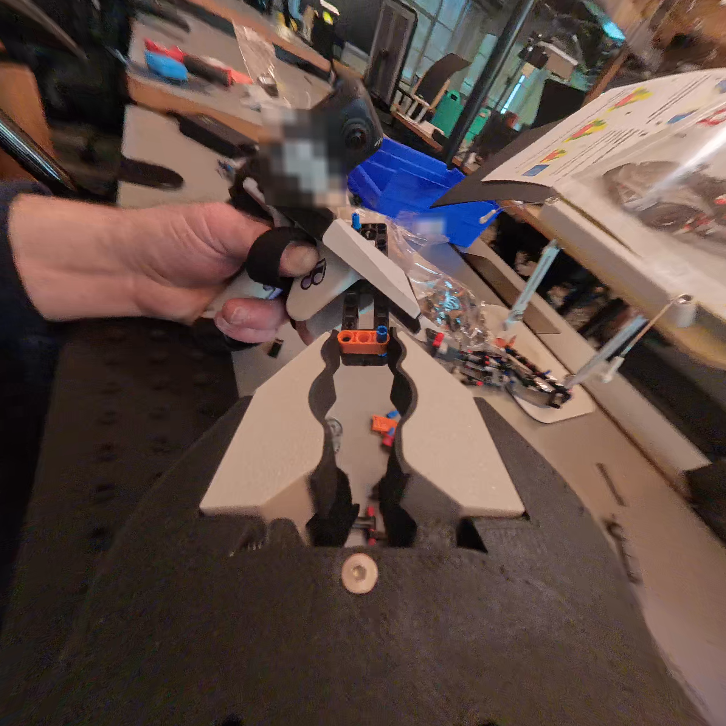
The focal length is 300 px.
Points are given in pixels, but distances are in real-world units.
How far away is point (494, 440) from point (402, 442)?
0.02 meters

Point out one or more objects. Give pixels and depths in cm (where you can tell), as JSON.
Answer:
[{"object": "partial assembly", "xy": [511, 373], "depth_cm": 37.8}, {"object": "short orange beam", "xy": [359, 341], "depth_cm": 13.7}, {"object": "clear parts bag", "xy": [444, 299]}, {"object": "stand", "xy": [594, 235], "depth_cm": 32.7}]

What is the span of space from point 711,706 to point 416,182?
0.68 metres

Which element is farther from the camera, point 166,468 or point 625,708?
point 166,468

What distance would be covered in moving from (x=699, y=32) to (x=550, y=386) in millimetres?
8001

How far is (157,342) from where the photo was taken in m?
0.21

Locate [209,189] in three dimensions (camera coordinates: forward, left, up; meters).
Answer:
(0.427, 0.216, 0.244)

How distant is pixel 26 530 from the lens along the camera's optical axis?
13.3 cm

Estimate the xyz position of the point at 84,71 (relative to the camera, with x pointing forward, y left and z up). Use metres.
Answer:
(0.930, 0.849, 0.890)

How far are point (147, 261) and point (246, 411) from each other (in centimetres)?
16.3

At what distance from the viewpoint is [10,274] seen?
174 mm

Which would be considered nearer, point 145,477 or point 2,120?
point 145,477

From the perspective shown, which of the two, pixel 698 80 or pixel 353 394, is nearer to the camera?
pixel 353 394

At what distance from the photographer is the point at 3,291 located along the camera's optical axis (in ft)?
0.58

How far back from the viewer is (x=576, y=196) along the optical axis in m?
0.36

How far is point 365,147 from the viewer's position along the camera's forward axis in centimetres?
22.3

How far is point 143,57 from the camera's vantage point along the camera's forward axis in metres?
0.59

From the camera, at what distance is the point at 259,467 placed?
71mm
